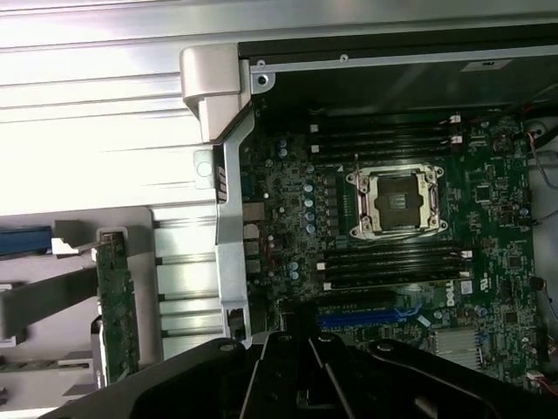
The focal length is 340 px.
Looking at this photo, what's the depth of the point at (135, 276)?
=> 36.6cm
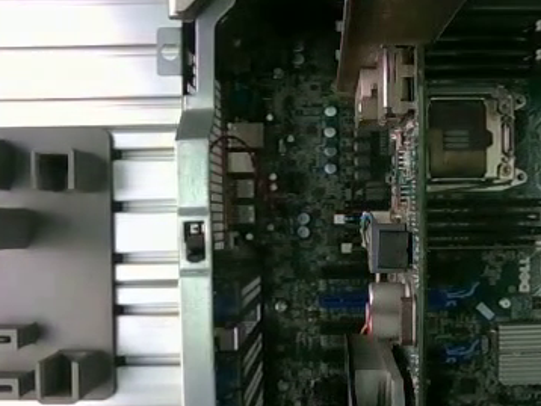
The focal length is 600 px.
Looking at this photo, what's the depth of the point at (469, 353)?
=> 41.7cm
